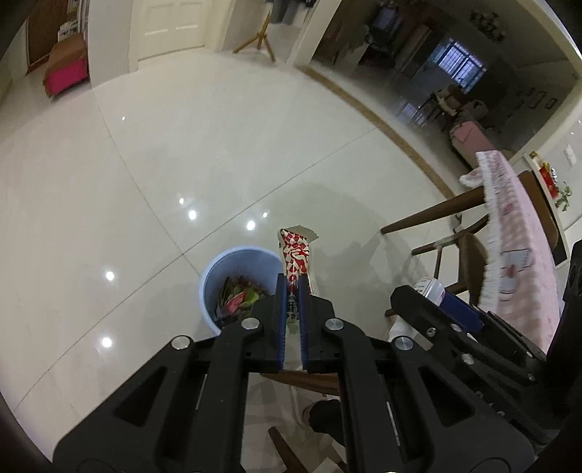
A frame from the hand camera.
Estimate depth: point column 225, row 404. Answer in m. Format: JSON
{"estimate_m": 0.039}
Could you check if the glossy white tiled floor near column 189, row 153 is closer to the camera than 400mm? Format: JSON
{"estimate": false}
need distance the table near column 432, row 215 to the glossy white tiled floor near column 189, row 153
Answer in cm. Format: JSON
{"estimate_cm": 107.6}
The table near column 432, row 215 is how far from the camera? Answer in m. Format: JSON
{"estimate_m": 0.789}
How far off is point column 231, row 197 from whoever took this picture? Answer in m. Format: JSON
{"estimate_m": 0.871}
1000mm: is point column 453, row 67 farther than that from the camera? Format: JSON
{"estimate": true}
